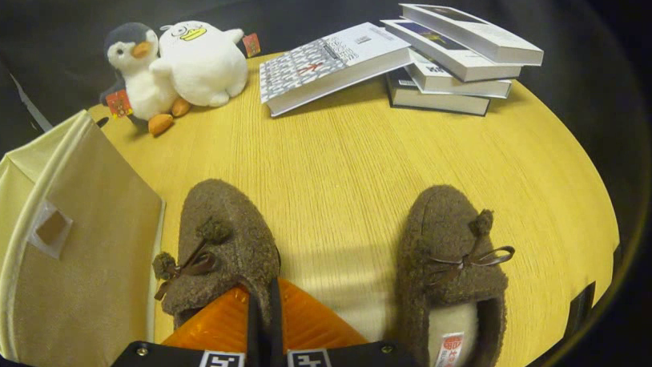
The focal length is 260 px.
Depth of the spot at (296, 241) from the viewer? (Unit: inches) 10.5 inches
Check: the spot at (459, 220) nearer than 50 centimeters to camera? yes
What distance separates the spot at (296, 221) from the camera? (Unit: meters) 0.282 meters
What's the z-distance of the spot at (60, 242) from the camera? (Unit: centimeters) 10.5 centimeters
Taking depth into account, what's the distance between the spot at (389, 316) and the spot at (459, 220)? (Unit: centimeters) 11.7 centimeters
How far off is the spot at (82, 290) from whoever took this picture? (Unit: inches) 4.4 inches
